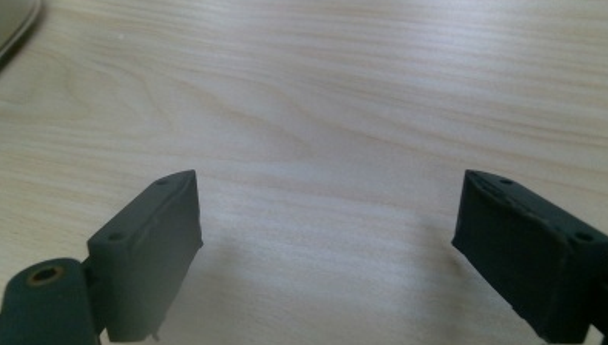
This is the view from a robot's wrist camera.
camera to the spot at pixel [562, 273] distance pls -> roughly 0.064 metres
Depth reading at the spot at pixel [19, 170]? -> roughly 0.126 metres
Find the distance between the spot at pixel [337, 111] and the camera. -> roughly 0.136 metres
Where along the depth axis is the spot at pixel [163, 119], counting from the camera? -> roughly 0.136 metres
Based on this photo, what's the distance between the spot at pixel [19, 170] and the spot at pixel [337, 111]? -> roughly 0.127 metres
